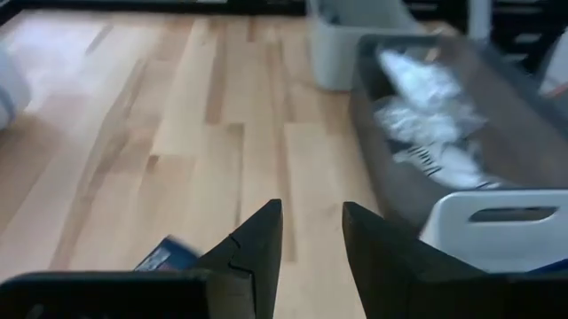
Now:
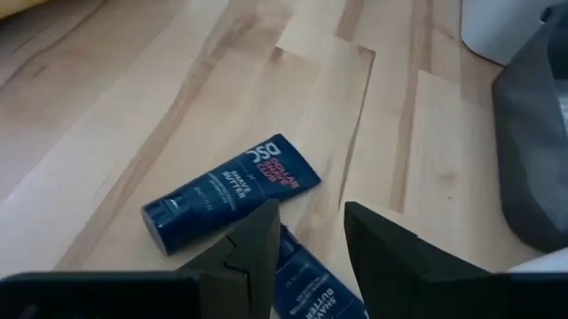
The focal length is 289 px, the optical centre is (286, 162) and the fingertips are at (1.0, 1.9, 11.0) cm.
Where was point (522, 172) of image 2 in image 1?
[382, 182]
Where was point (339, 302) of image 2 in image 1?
out of view
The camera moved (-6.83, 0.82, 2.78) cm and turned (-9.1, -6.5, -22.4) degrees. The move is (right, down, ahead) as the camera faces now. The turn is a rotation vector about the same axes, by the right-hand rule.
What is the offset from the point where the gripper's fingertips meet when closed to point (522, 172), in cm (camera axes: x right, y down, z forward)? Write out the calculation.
In image 1: (382, 182)
Lens distortion: small
With the camera's turn undone = (382, 182) rotated by (9.1, 6.5, 22.4) degrees = (411, 180)
Parallax in x = 411 - 522 = -111 px
Pixels from centre = 411 - 286 = 125 px
Depth = (focal length · move right - pixels from centre · move ahead) / parallax = (289 · (-6.83) - 125 · 2.78) / (-111) = (-1973.87 - 347.5) / (-111) = -2321.37 / (-111) = 20.9 cm
Right of the camera ≈ 17.3 cm
Down from the camera ≈ 0.7 cm
From the fingertips = (right, down, depth) - fingertips = (17.3, 0.7, 20.9) - (1.0, 1.9, 11.0) = (16.3, -1.2, 9.9) cm
Between the fingers? no
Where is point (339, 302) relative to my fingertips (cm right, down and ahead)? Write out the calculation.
In image 1: out of view, so can't triangulate
Depth by eye ≈ 14.4 cm
Right of the camera = (x - centre x) · depth / focal length = (339 - 286) · 14.4 / 289 = 2.6 cm
Down from the camera = (y - centre y) · depth / focal length = (302 - 162) · 14.4 / 289 = 7.0 cm
From the fingertips = (right, down, depth) - fingertips = (2.6, 7.0, 14.4) - (1.0, 1.9, 11.0) = (1.6, 5.1, 3.4) cm
Between the fingers? no
